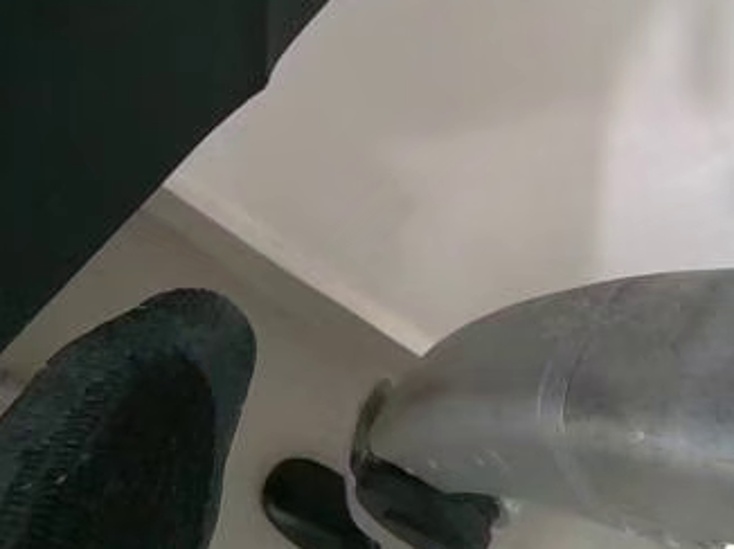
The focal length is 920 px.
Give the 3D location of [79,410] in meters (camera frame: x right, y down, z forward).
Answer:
(-0.023, 0.011, 0.077)

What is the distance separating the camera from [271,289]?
85.8 cm

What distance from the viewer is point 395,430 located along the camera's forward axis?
0.456m

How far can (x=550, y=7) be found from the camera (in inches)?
18.12

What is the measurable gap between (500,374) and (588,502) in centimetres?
6.6

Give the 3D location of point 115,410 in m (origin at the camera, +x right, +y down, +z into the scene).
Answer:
(-0.020, 0.011, 0.078)

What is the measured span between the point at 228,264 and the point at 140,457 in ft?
2.591

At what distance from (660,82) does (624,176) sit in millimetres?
82

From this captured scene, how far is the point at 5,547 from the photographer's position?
0.216 feet

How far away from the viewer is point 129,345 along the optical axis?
0.088m

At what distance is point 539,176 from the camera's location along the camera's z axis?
22.57 inches

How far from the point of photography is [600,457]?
344mm

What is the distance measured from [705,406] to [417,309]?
0.536 meters

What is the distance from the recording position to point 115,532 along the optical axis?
2.84 inches

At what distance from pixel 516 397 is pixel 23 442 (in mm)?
300

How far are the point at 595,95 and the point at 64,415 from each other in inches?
18.02

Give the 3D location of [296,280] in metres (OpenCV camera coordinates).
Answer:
(-0.064, 0.004, 0.861)

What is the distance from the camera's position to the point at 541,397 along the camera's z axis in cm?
35.3
